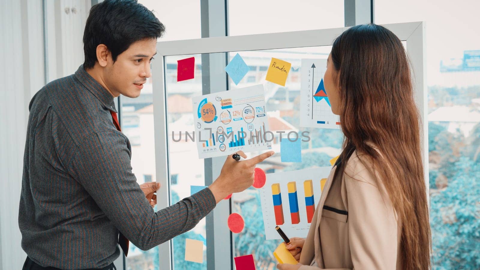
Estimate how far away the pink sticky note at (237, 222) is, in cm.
150.4
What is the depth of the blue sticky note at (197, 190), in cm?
155.1
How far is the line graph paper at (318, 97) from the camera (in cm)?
136.3
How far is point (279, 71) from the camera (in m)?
1.402
